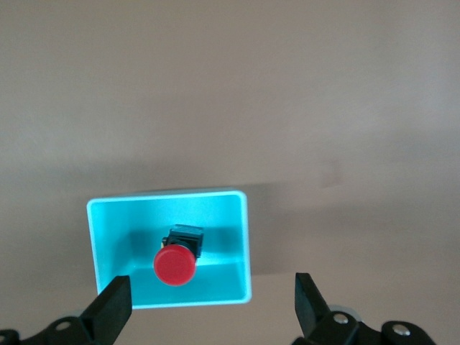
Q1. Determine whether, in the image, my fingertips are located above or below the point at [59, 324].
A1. above

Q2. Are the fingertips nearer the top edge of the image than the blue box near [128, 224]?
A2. no

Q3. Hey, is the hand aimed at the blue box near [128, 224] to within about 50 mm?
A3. no

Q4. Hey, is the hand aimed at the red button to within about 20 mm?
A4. no

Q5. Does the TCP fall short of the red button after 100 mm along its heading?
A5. no

